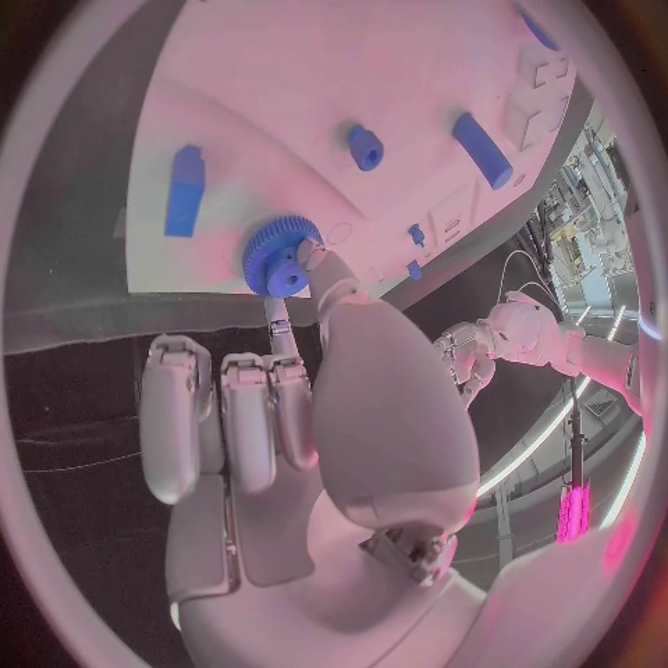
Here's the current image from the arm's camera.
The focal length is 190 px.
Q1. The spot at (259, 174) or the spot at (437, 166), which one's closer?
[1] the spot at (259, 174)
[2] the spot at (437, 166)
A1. [1] the spot at (259, 174)

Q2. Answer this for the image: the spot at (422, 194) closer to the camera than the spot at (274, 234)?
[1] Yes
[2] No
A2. [2] No

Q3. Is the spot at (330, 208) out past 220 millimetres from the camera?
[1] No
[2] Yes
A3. [1] No

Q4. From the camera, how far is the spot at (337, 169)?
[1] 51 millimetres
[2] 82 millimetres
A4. [2] 82 millimetres

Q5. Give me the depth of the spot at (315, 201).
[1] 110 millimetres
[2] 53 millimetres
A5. [1] 110 millimetres

